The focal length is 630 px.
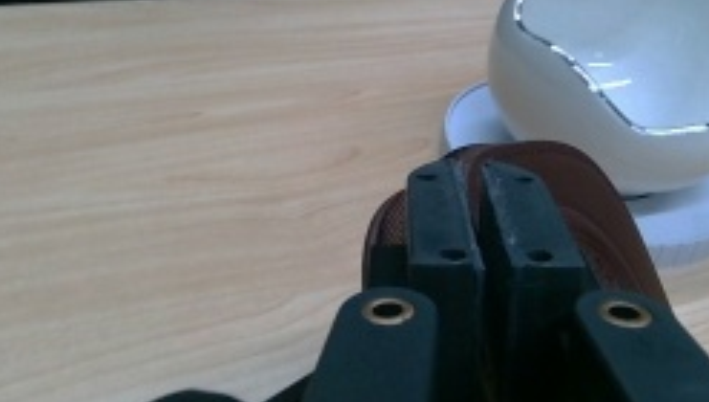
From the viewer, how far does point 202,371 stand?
23.0cm

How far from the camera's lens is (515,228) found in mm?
85

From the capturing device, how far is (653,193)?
0.945 feet

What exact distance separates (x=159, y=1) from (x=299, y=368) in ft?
1.17

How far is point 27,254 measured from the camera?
270mm

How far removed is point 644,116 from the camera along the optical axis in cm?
33.7

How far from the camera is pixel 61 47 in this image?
415 millimetres

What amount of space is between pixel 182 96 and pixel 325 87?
0.09 m

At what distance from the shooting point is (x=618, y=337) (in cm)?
6.5

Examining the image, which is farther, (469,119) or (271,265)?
(469,119)

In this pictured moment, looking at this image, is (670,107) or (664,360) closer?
(664,360)

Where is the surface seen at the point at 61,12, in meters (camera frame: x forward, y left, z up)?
(0.456, 0.207, 0.134)

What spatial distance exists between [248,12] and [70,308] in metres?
0.30

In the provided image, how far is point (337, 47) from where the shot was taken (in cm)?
44.6

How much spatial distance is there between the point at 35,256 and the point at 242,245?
0.08 meters

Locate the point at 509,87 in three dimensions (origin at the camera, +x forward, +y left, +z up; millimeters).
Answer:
(281, -72, 52)

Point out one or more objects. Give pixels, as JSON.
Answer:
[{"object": "pouch", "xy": [607, 225]}]

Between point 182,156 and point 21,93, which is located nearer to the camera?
point 182,156
